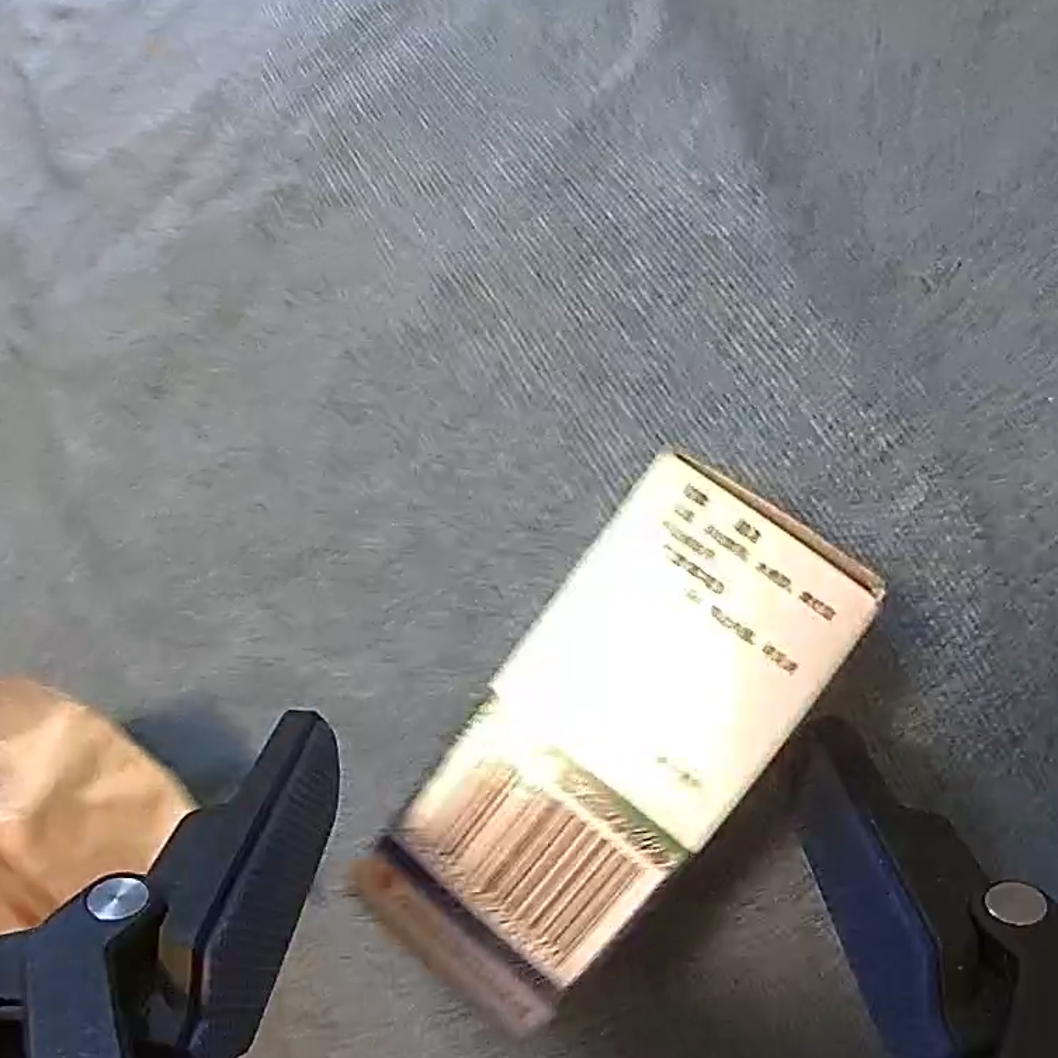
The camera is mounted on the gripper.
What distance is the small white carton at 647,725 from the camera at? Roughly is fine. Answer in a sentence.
The small white carton at 647,725 is at a depth of 11 centimetres.
